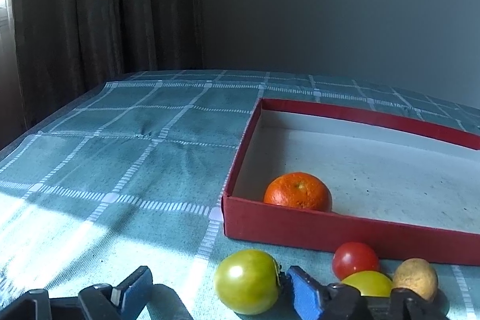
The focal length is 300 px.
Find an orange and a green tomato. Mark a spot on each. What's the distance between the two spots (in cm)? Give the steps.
Orange: at (303, 190), depth ~ 17.7 cm
Green tomato: at (246, 278), depth ~ 13.4 cm
Offset in the image plane ~ 5.7 cm
Depth offset = 17.7 - 13.4 = 4.3 cm
Straight-line distance = sqrt(offset in the image plane**2 + depth offset**2) = sqrt(5.7**2 + 4.3**2) = 7.1 cm
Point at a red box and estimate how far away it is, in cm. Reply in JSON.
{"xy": [334, 142], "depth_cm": 29.6}
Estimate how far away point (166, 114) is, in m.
0.37
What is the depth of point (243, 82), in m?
0.47
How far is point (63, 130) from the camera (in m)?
0.35
